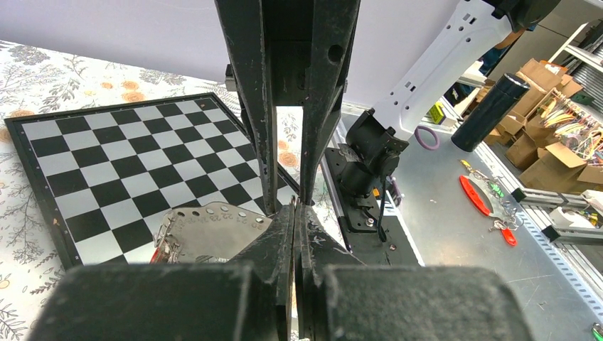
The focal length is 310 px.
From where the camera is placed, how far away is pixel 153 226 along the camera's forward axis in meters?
0.37

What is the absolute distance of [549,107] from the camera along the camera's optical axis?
2931 mm

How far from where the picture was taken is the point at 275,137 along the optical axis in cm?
15.6

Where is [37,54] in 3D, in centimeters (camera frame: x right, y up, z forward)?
(-48.5, 21.8, 55.2)

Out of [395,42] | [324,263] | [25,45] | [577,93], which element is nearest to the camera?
[324,263]

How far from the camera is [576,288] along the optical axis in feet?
1.91

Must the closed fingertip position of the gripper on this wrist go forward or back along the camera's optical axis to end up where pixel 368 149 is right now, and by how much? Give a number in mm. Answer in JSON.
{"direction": "forward", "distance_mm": 314}

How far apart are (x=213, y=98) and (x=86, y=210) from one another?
0.32m

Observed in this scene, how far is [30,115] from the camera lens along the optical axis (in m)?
0.45

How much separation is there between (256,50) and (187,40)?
58.9cm

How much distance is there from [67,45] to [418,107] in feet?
2.18

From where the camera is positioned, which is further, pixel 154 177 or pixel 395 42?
pixel 395 42

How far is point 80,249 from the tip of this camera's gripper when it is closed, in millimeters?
301

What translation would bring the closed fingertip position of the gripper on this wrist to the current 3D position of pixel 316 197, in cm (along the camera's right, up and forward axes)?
(2.5, -2.2, 37.9)

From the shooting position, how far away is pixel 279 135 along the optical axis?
62.0cm

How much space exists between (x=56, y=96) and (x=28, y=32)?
0.19m

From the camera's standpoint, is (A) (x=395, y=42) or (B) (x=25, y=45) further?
(A) (x=395, y=42)

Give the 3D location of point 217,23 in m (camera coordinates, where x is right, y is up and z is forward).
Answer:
(-0.176, 0.310, 0.624)

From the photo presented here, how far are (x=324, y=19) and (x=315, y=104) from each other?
0.04 m

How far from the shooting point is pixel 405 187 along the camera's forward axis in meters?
0.63

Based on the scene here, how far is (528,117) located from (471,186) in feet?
10.34

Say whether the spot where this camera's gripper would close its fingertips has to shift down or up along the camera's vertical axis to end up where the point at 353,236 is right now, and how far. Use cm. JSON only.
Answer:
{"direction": "down", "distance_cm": 8.2}

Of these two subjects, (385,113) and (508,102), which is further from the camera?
(508,102)

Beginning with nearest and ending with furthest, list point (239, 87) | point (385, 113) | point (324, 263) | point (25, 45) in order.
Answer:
point (324, 263) < point (239, 87) < point (385, 113) < point (25, 45)

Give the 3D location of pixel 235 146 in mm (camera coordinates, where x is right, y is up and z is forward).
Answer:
(-115, 46, 518)

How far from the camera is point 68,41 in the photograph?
59.1 cm

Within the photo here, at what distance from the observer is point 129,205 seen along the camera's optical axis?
379 millimetres
